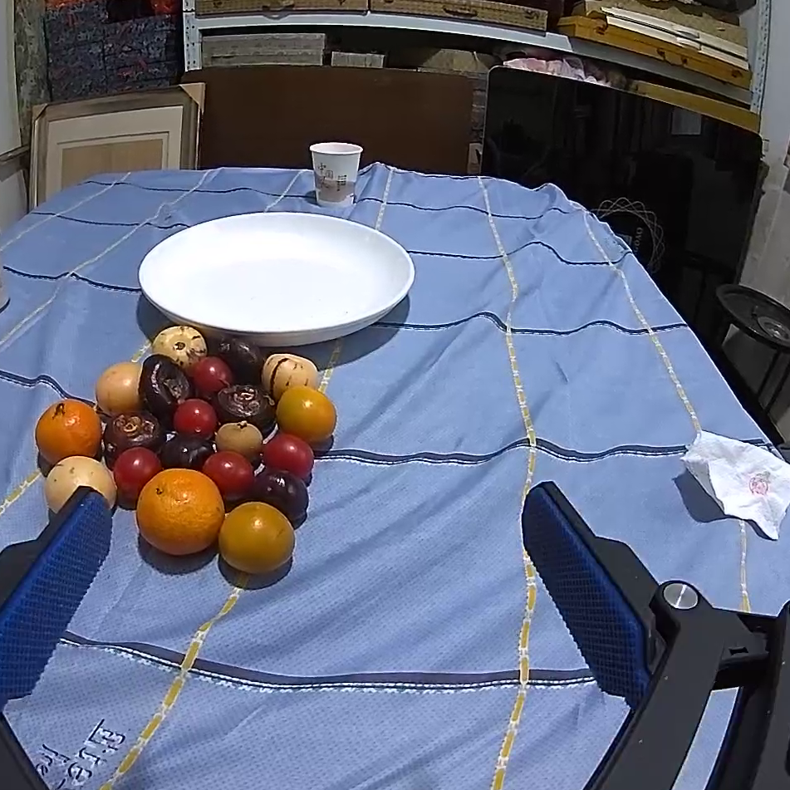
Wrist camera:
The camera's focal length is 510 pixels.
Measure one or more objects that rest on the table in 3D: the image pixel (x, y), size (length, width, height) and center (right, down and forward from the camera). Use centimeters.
- beige round fruit: [254, 537]; [3.6, 2.9, 2.6]; [-6.7, 7.6, 24.4] cm
- yellow-orange tomato: [306, 414]; [3.6, 2.4, 2.8]; [-5.5, 1.7, 31.7] cm

